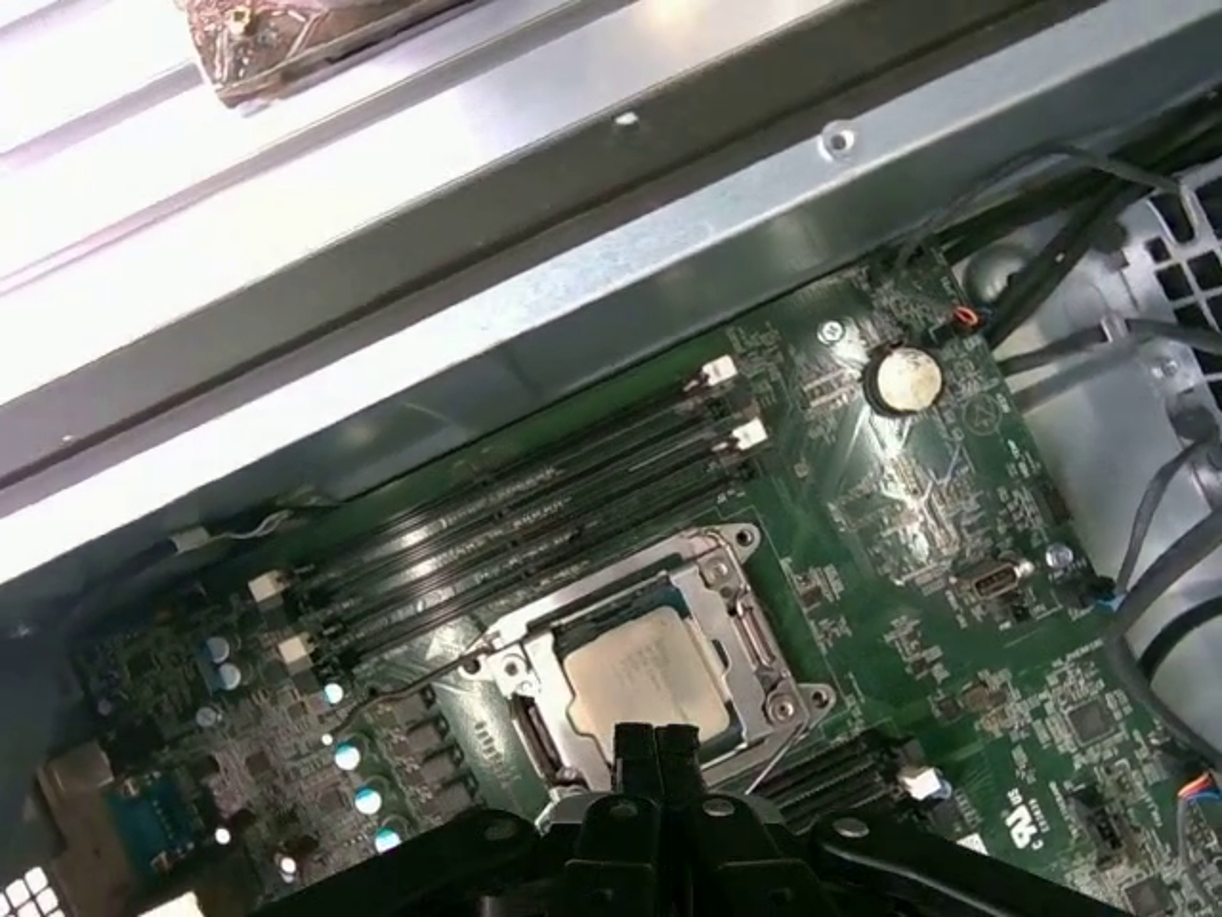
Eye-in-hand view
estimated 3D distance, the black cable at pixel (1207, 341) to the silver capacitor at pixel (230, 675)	32 cm
